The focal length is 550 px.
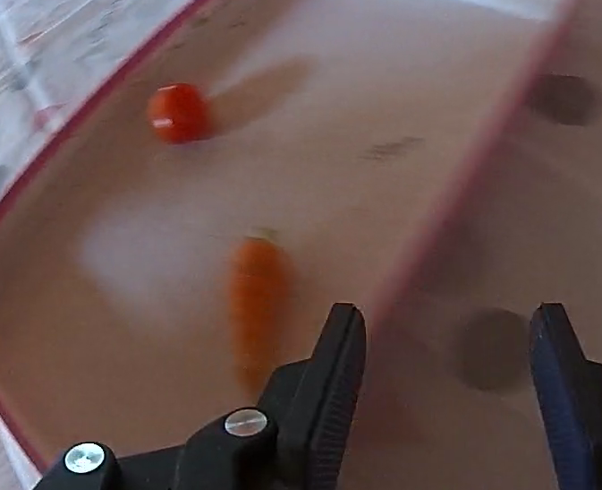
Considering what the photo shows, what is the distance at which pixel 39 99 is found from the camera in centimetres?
33.8

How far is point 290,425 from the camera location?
0.085 meters

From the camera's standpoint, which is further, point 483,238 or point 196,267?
point 196,267

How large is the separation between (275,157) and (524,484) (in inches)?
6.61

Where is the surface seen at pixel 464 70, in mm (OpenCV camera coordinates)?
(74, -81, 238)

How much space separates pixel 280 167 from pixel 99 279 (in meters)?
0.098

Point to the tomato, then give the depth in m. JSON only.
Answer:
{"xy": [179, 113], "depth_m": 0.248}

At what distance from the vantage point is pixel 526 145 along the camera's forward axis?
213mm

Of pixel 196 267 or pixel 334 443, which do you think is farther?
pixel 196 267

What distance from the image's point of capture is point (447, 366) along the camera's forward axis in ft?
0.597

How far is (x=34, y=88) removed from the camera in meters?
0.349

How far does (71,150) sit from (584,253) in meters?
0.246

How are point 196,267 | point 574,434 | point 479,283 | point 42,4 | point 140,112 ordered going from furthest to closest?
point 42,4 > point 140,112 > point 196,267 > point 479,283 > point 574,434

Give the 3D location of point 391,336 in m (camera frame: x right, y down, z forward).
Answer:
(0.031, 0.033, 0.192)

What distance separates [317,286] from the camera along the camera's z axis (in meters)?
0.207

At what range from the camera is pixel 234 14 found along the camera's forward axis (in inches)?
12.10

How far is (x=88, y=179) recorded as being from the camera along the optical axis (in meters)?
0.276

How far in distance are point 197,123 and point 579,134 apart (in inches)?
6.82
